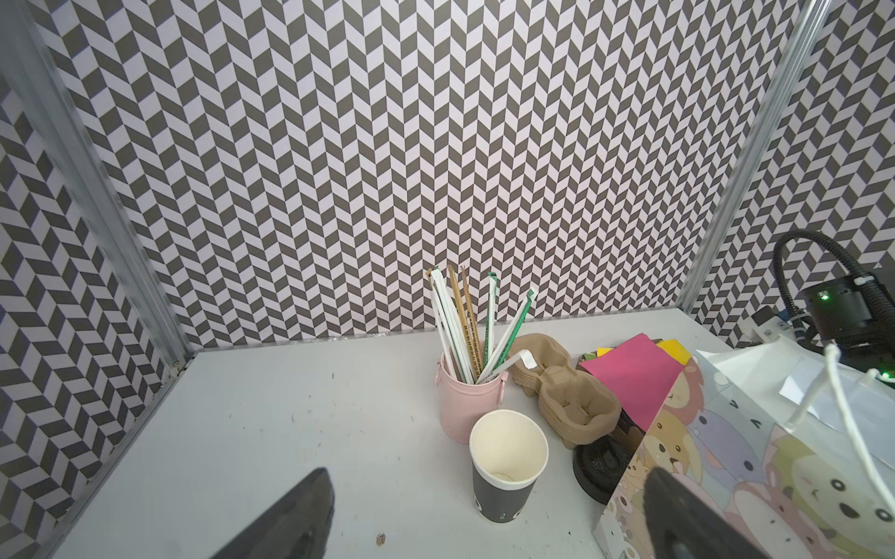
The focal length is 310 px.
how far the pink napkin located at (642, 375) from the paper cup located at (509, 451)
About 0.293 m, straight-line.
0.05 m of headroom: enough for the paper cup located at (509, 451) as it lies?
no
